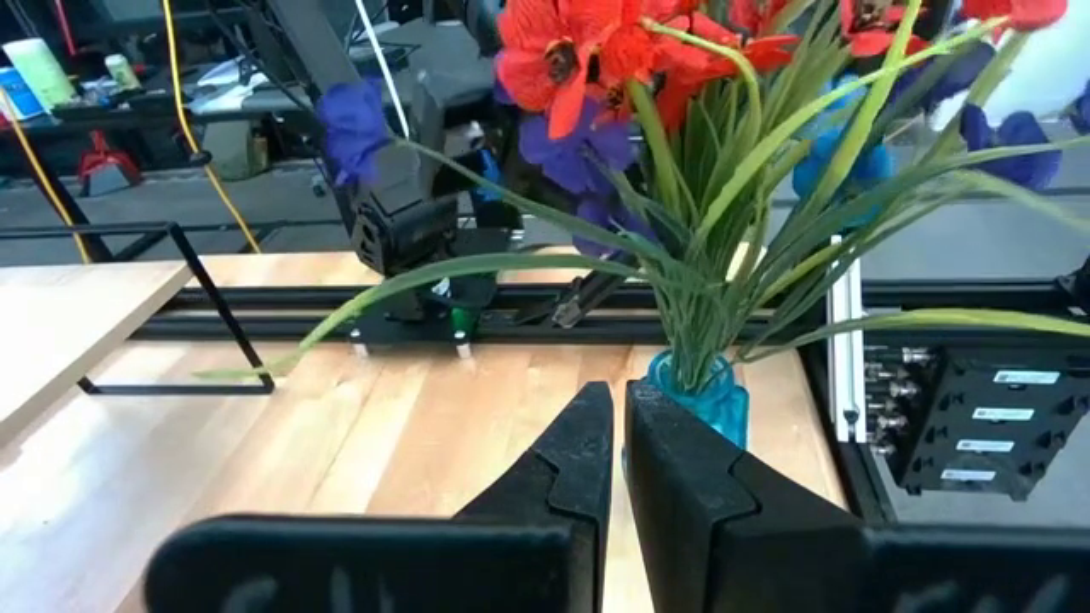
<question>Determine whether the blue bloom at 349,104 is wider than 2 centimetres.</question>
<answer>Yep.</answer>
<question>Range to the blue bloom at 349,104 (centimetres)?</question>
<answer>44.5</answer>
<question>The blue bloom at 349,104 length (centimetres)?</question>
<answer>8.1</answer>
